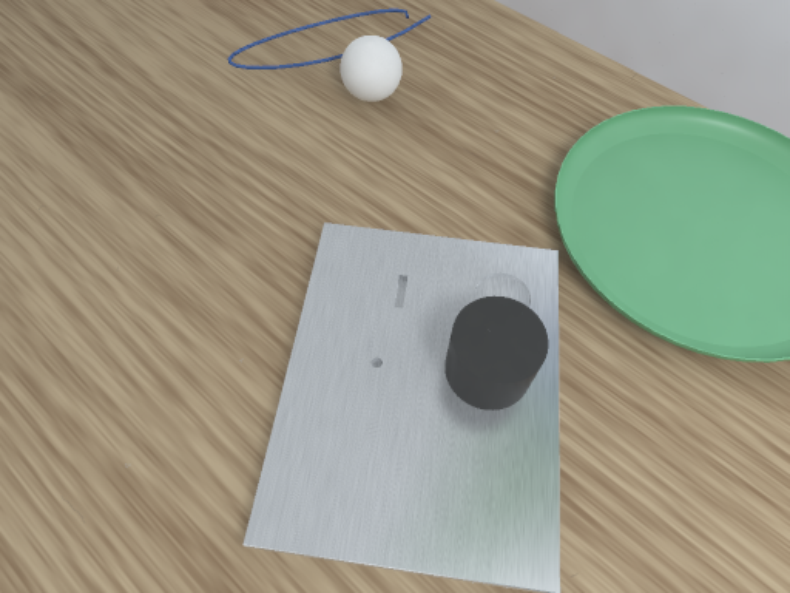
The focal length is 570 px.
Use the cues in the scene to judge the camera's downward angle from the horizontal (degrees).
60
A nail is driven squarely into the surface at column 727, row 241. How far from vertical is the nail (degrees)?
0
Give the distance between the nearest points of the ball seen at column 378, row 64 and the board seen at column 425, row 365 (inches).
5
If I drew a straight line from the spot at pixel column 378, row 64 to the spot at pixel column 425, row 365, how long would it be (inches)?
10
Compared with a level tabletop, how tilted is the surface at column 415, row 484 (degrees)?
0
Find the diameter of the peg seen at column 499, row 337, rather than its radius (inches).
2
